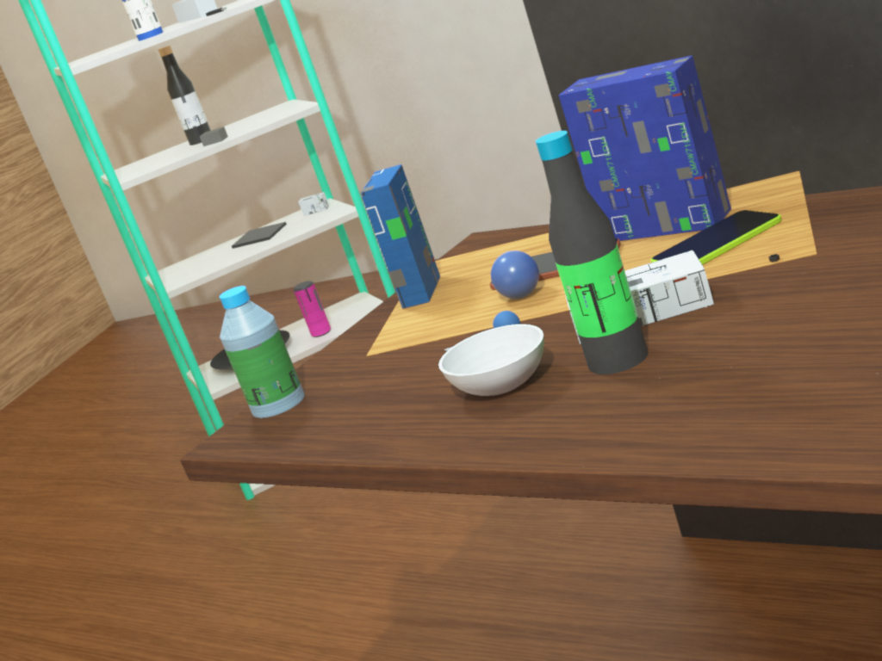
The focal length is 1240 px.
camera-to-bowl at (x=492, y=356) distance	4.2 ft
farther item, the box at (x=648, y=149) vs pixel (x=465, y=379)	the box at (x=648, y=149)
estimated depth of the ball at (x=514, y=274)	4.7 ft
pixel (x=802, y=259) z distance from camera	4.2 ft
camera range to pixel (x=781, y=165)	6.0 ft
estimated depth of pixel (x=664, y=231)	4.9 ft
